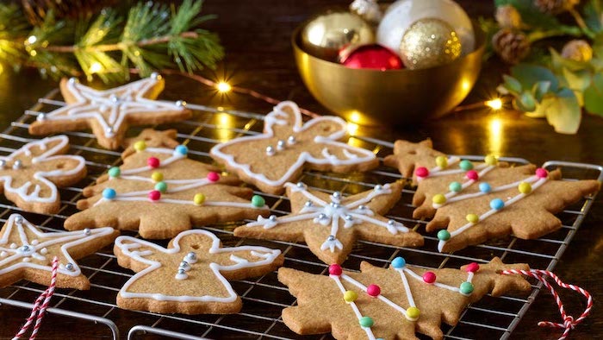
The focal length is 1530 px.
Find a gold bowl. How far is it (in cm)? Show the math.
Position in the image: (388, 87)
Edges: (306, 85), (471, 87)
Size in pixels = sqrt((471 - 306)^2 + (87 - 85)^2) = 165 px
Physical size ≈ 12.1 cm
Distance from the camera = focal length * physical size / size in pixels = 1530 * 12.1 / 165 = 112.2 cm
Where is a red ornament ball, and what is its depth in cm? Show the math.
Position in the image: (371, 58)
Edges: (339, 56), (401, 60)
Size in pixels = sqrt((401 - 339)^2 + (60 - 56)^2) = 62 px
Physical size ≈ 4.5 cm
Distance from the camera = focal length * physical size / size in pixels = 1530 * 4.5 / 62 = 111.0 cm
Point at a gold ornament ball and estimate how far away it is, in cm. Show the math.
Position in the image: (334, 34)
Edges: (301, 41), (370, 27)
Size in pixels = sqrt((370 - 301)^2 + (41 - 27)^2) = 70 px
Physical size ≈ 5.3 cm
Distance from the camera = focal length * physical size / size in pixels = 1530 * 5.3 / 70 = 115.8 cm
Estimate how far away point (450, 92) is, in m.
1.126
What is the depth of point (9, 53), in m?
1.251
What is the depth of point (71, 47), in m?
1.256
